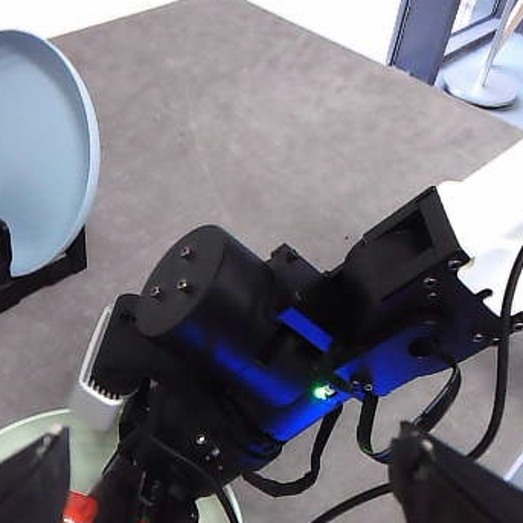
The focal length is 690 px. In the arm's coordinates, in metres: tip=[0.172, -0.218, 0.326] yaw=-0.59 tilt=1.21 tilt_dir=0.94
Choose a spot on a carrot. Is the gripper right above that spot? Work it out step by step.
Carrot: at (83, 517)
Where the gripper would land: below the image
Gap right in the image ≈ -0.062 m
Gap up in the image ≈ 0.140 m
Image right, in the arm's axes = (cos(yaw), sin(yaw)) = (cos(-0.59), sin(-0.59)) = (0.831, -0.556)
Image up, in the arm's axes = (-sin(yaw), cos(yaw)) = (0.556, 0.831)
Move = gap right × image right + gap up × image up = -0.062 × (0.831, -0.556) + 0.140 × (0.556, 0.831) = (0.026, 0.151) m
Goal = tip + move = (0.172, -0.218) + (0.026, 0.151) = (0.198, -0.067) m
Length of the move = √(0.026² + 0.151²) = 0.153 m
Lined up (within 0.02 m)? 0.153 ≥ 0.02, so no
